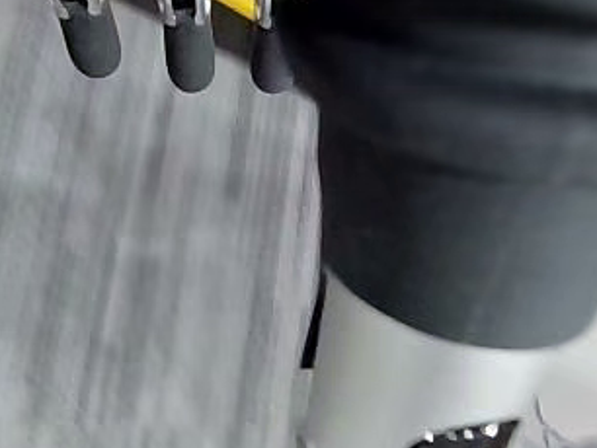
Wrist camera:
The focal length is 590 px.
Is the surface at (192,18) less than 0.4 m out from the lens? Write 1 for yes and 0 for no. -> 1
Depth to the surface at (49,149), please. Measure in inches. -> Maybe 26.3 in.
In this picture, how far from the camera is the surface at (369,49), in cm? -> It's about 6.4 cm away.
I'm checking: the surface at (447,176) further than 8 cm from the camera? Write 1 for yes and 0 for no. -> 0
